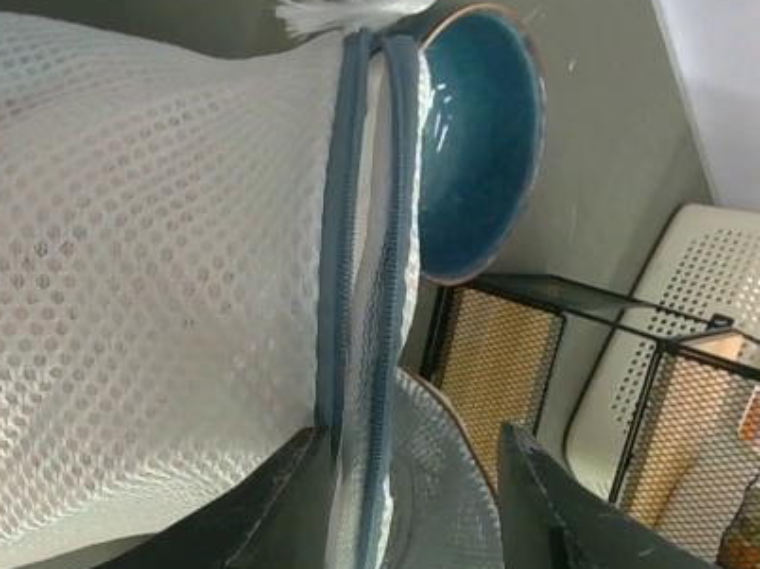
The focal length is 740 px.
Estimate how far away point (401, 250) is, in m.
0.146
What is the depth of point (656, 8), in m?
0.650
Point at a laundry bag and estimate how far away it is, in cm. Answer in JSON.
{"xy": [101, 263], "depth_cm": 14.8}
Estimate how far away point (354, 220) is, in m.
0.144
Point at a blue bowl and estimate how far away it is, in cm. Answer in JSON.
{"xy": [483, 137], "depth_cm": 43.0}
